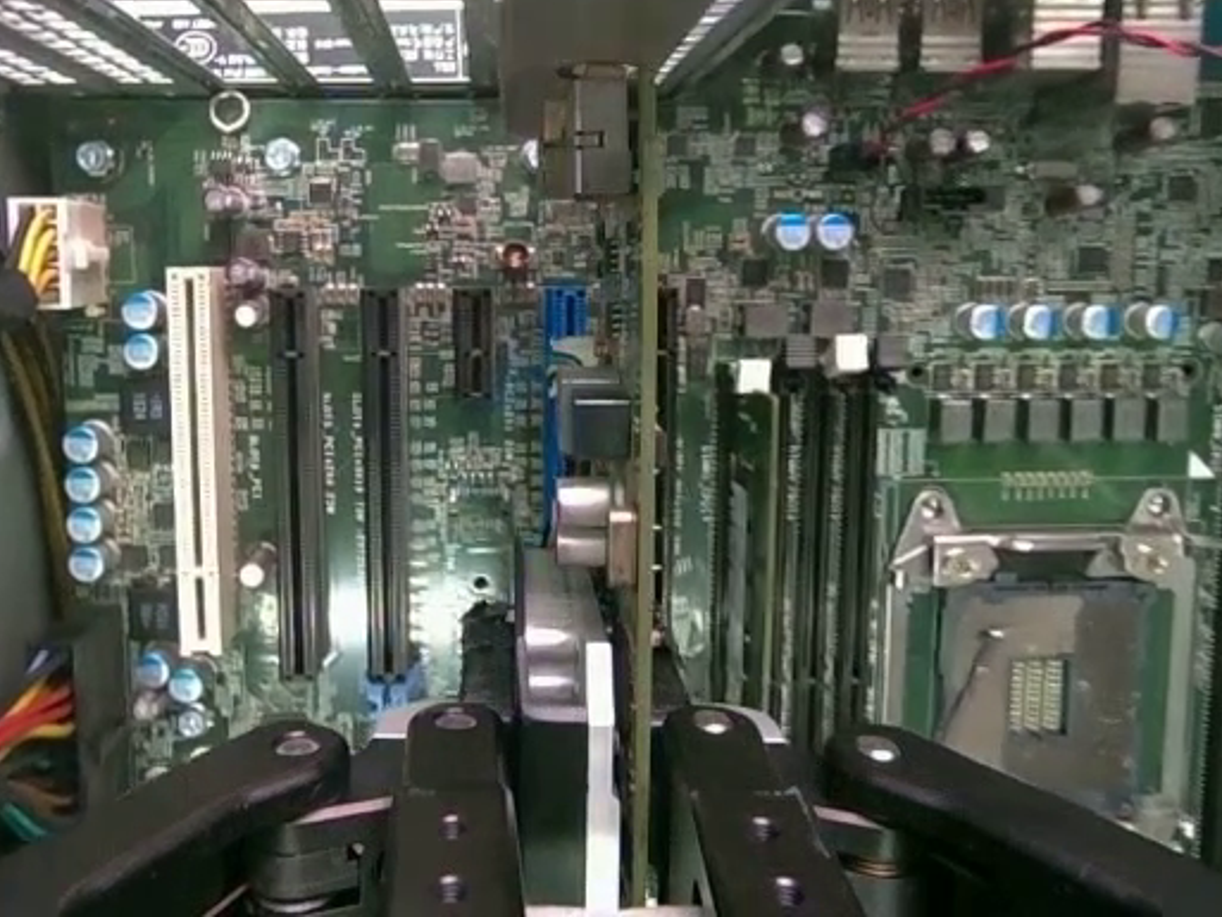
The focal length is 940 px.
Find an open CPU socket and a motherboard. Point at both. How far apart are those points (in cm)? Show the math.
Open CPU socket: pixel (1039, 668), depth ≈ 22.5 cm
Motherboard: pixel (468, 179), depth ≈ 21.0 cm
Offset in the image plane ≈ 18.0 cm
Depth offset = 22.5 - 21.0 = 1.5 cm
Straight-line distance = √(offset in the image plane² + depth offset²) = √(18.0² + 1.5²) = 18.1 cm
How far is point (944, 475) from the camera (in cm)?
22.2
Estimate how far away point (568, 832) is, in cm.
10.9
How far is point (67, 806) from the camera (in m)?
0.198
